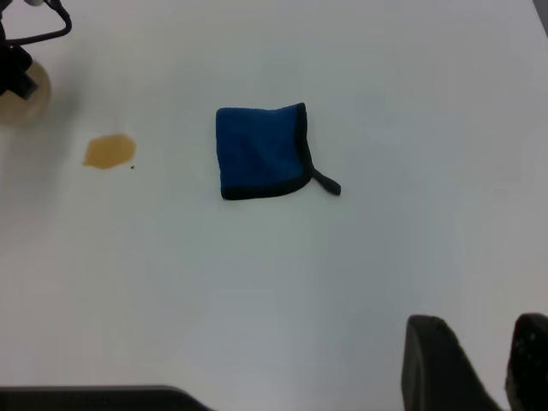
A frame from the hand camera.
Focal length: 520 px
Were the blue rag and the stain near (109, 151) swapped, would the camera then see the stain to the right or left of the blue rag?
right
With sorted(objs, key=lambda o: o.x), would the stain appear before or after a detection at the image's centre column?
before
